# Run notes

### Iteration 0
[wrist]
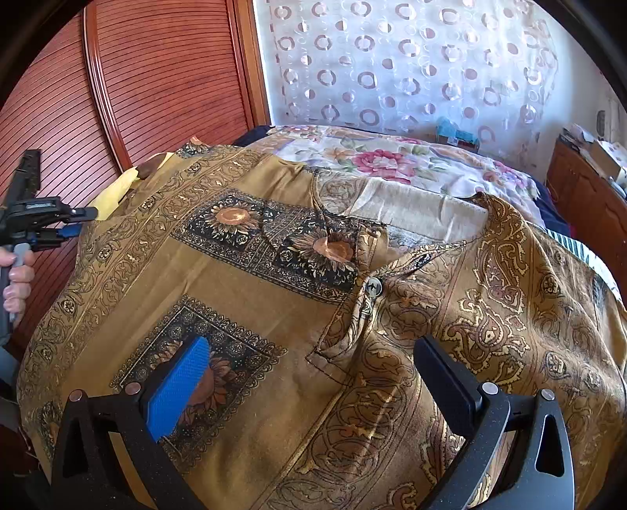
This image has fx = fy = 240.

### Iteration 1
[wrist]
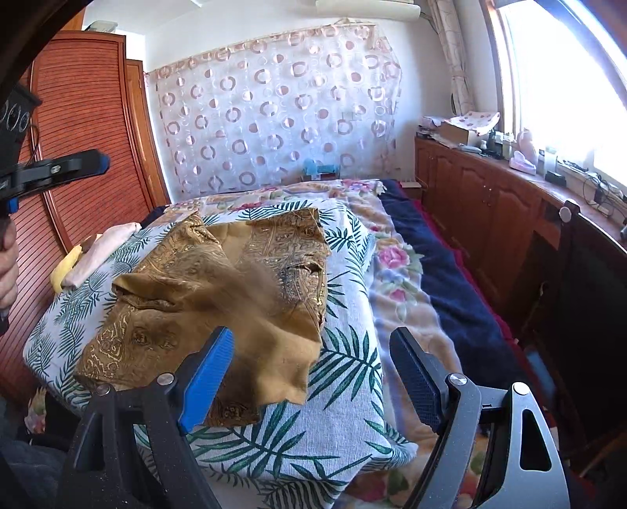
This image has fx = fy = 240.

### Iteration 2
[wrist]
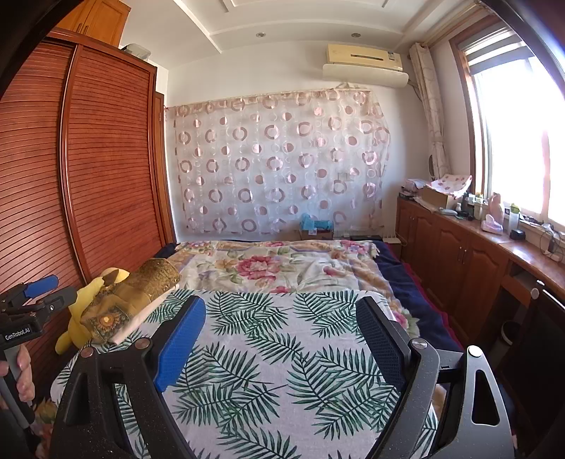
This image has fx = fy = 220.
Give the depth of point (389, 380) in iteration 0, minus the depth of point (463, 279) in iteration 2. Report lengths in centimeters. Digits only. -92.8
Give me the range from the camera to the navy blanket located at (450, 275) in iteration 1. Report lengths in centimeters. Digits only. 75.6
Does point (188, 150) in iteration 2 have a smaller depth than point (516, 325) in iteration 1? No.
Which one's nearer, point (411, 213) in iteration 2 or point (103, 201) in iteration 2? point (103, 201) in iteration 2
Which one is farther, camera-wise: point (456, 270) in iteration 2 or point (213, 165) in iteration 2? point (213, 165) in iteration 2
